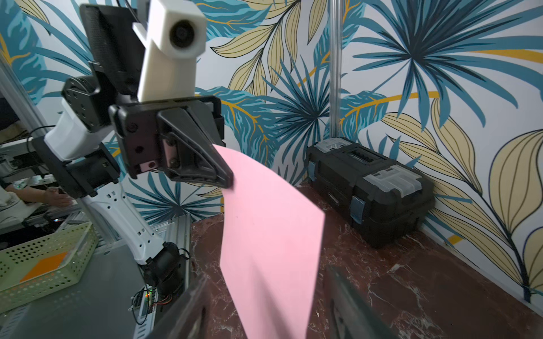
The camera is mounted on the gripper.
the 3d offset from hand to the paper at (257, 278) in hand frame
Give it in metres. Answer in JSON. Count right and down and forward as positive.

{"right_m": -0.01, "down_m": 0.03, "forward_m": 0.02}

